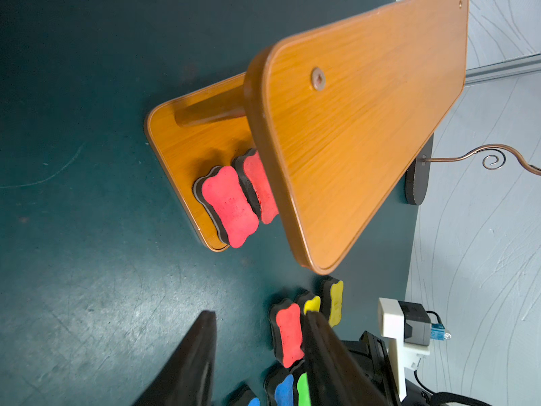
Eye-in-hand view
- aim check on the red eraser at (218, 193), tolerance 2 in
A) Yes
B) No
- A) Yes
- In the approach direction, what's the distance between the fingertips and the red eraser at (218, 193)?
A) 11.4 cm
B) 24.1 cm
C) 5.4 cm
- A) 11.4 cm
